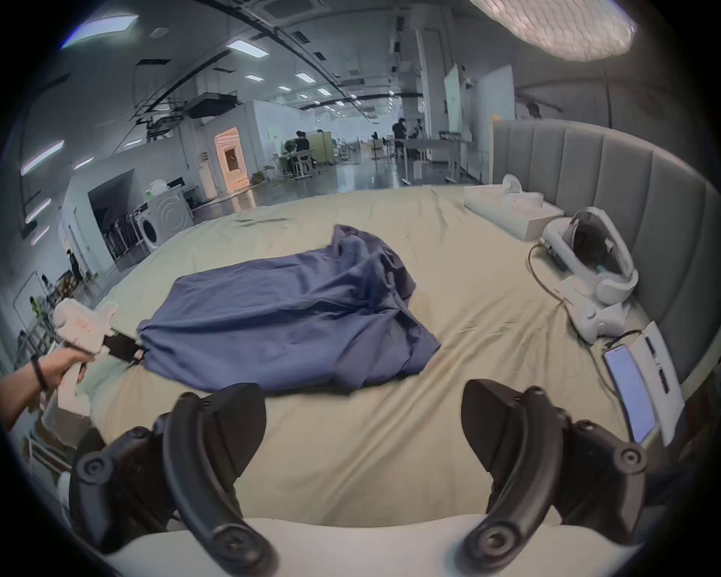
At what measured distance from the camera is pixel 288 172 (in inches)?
213.14

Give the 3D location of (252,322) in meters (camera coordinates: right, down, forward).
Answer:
(-0.168, 0.052, 0.304)

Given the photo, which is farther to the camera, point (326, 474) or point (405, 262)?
point (405, 262)

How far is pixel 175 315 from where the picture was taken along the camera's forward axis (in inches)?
13.59

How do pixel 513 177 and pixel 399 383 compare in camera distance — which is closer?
pixel 399 383

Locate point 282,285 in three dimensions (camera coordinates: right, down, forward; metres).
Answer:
(-0.148, -0.007, 0.390)

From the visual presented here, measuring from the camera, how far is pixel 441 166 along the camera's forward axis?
4.41m

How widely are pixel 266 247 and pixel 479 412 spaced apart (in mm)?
594

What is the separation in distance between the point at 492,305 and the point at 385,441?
24.6 centimetres

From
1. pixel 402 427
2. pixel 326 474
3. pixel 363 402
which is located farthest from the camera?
pixel 363 402

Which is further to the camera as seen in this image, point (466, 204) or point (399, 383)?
point (466, 204)

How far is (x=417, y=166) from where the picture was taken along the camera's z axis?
322.1 centimetres

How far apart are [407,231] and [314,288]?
0.29 metres

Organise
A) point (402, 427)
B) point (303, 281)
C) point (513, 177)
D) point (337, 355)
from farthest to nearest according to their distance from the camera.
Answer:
point (513, 177) → point (303, 281) → point (337, 355) → point (402, 427)

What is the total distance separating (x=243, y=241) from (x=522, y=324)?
738 millimetres

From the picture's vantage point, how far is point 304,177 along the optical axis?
499.6cm

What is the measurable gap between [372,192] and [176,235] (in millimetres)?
1264

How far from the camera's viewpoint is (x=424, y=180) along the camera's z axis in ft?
10.71

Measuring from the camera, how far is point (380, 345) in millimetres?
248

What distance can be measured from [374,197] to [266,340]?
0.71 m

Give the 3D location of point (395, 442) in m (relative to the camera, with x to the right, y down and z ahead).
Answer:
(0.033, 0.145, 0.167)

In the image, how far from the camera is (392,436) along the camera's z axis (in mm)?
172

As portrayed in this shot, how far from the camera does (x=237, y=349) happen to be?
26.8 cm
